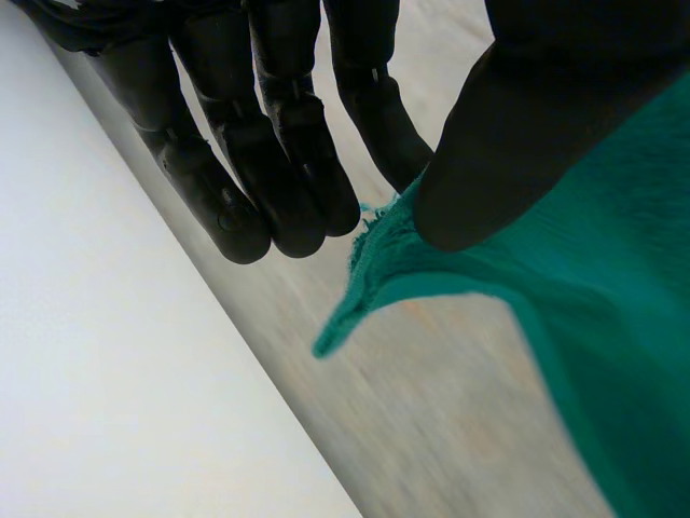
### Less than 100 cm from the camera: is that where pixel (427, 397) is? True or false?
True

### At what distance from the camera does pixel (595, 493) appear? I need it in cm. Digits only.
44.8

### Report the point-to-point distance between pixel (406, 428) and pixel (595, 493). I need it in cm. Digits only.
22.3

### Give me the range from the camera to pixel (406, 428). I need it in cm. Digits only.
57.2

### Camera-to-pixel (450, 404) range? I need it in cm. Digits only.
53.3

